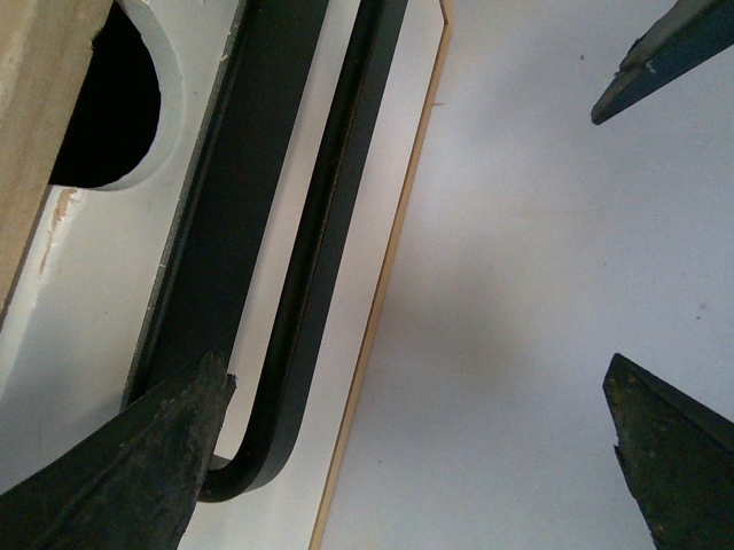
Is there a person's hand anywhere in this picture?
No, there is no hand in view.
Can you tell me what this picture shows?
It shows a close-up of white panels with long black strips, one of them curving at its end, beside a pale surface, with a piece of wood at the left and dark, worn gripper fingers at the edges.
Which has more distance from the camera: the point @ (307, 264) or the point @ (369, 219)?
The point @ (369, 219)
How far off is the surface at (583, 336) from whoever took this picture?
About 23.2 centimetres
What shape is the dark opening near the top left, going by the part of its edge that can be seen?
It looks round.
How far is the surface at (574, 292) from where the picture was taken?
About 23.8 centimetres
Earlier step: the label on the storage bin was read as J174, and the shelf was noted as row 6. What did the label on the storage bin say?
The storage bin's label said J174.
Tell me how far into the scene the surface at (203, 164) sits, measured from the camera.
About 11.3 centimetres
